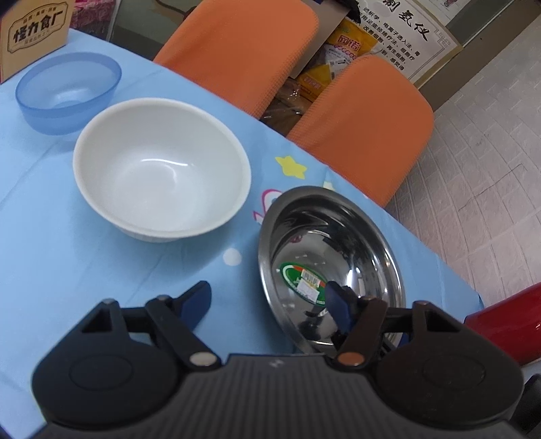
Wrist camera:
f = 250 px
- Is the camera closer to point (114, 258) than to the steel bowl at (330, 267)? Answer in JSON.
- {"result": true}
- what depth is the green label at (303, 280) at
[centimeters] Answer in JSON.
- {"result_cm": 18.6}
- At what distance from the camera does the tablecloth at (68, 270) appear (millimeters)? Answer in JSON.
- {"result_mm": 112}
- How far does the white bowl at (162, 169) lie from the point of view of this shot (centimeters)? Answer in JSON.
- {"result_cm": 18.0}
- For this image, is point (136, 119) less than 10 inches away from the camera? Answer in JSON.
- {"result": true}
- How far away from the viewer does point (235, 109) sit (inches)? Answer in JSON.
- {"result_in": 10.9}
